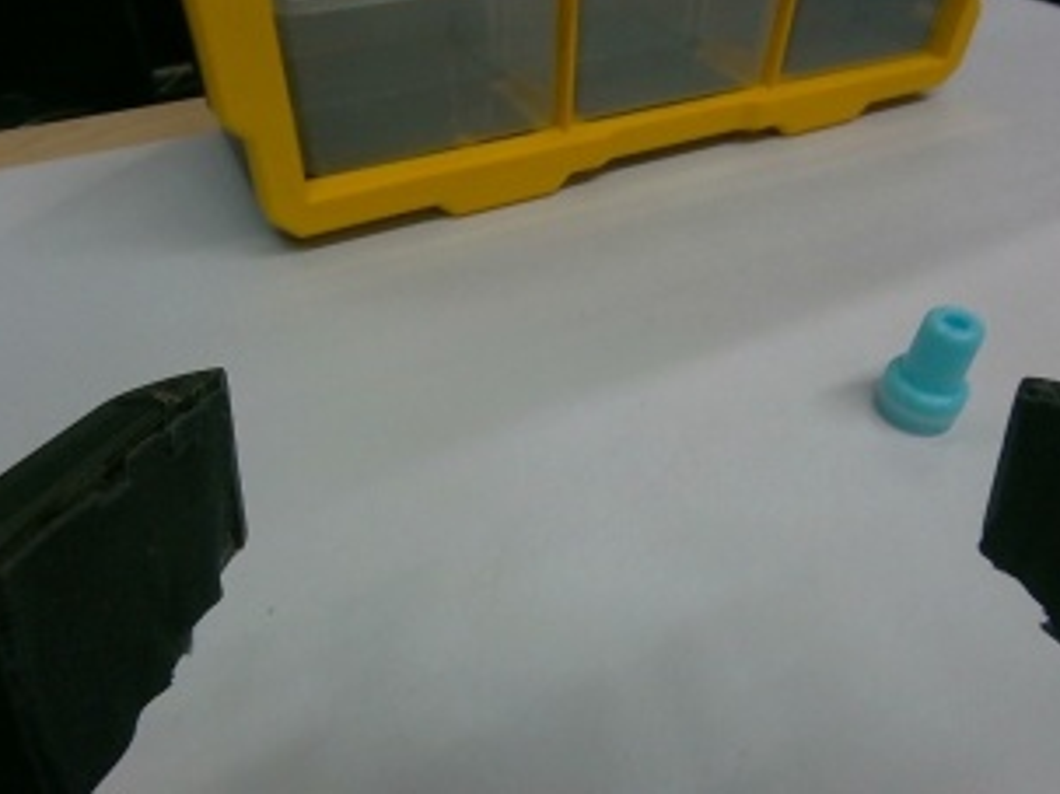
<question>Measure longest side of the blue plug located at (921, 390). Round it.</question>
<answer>0.04 meters</answer>
